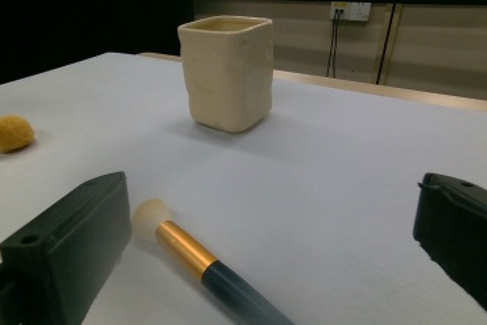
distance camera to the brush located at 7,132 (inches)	12
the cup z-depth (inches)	11
